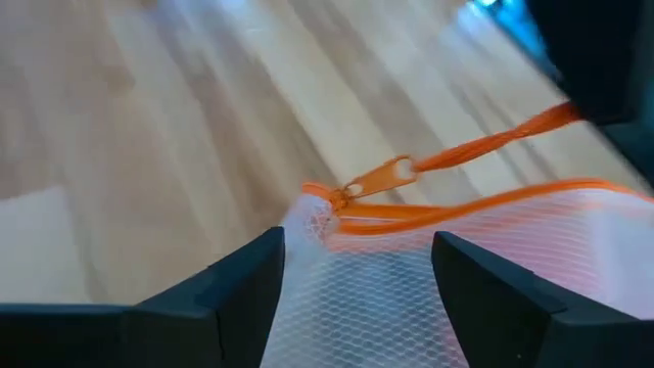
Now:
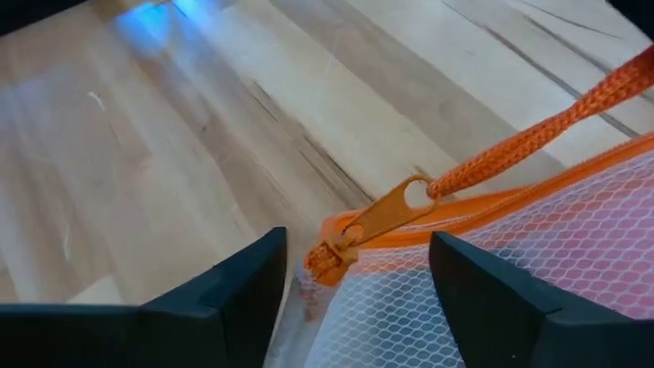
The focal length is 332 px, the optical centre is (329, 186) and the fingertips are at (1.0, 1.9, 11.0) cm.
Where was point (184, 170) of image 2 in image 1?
[167, 109]
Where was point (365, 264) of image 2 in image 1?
[329, 242]
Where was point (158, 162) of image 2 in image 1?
[141, 93]
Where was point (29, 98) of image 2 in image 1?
out of view
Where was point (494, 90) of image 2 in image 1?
[442, 124]
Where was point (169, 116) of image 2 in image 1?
[162, 55]
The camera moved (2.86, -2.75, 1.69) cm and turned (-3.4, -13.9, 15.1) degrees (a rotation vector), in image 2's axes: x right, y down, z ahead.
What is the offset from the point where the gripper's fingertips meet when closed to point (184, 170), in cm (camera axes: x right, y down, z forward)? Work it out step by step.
Same point in image 1: (167, 109)
Lens distortion: small
Without the rotation = (167, 109) rotated by (3.4, 13.9, -15.1) degrees = (240, 127)
Shift in x = 240 - 184 = 56 px
Pixels from centre = 240 - 329 = -89 px
Depth = (focal length * move right - pixels from centre * move ahead) / shift = (332 * 2.86 - (-89) * 1.69) / 56 = (949.52 - (-150.41)) / 56 = 1099.93 / 56 = 19.6 cm
Right of the camera = (x - centre x) * depth / focal length = (184 - 329) * 19.6 / 332 = -8.6 cm
Down from the camera = (y - centre y) * depth / focal length = (170 - 186) * 19.6 / 332 = -0.9 cm
Offset = (right, down, depth) - fingertips = (-8.6, -0.9, 19.6) - (1.0, 1.9, 11.0) = (-9.6, -2.8, 8.6) cm
Would the fingertips close on that exact spot? no
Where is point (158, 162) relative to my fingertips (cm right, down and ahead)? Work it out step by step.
Same point in image 1: (141, 93)
Lens distortion: small
Without the rotation = (141, 93) rotated by (3.4, 13.9, -15.1) degrees = (216, 120)
Shift in x = 216 - 158 = 58 px
Pixels from centre = 216 - 329 = -113 px
Depth = (focal length * move right - pixels from centre * move ahead) / shift = (332 * 2.86 - (-113) * 1.69) / 58 = (949.52 - (-190.97)) / 58 = 1140.49 / 58 = 19.7 cm
Right of the camera = (x - centre x) * depth / focal length = (158 - 329) * 19.7 / 332 = -10.1 cm
Down from the camera = (y - centre y) * depth / focal length = (162 - 186) * 19.7 / 332 = -1.4 cm
Offset = (right, down, depth) - fingertips = (-10.1, -1.4, 19.7) - (1.0, 1.9, 11.0) = (-11.1, -3.3, 8.7) cm
Would the fingertips close on that exact spot? no
